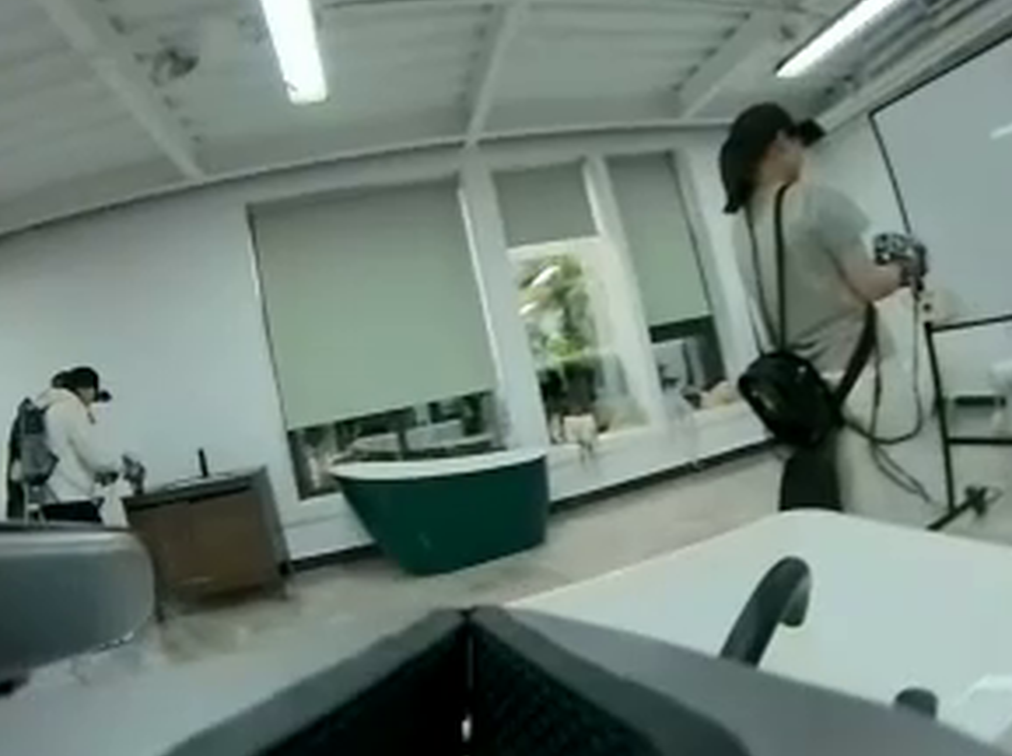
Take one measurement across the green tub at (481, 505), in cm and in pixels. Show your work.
Actual span ≈ 102.6 cm
Edges: (362, 520), (547, 505)
Apparent span = √((547 − 362)² + (520 − 505)²) = 186 px
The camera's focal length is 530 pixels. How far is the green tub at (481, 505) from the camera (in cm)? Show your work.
Distance from the camera = focal length × actual span / apparent span = 530 × 102.6 / 186 = 292.4 cm
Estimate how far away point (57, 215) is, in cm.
299.9
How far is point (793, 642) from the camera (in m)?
0.989
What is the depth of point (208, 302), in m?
3.405
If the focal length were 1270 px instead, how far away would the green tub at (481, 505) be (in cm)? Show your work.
Distance from the camera = focal length × actual span / apparent span = 1270 × 102.6 / 186 = 700.5 cm
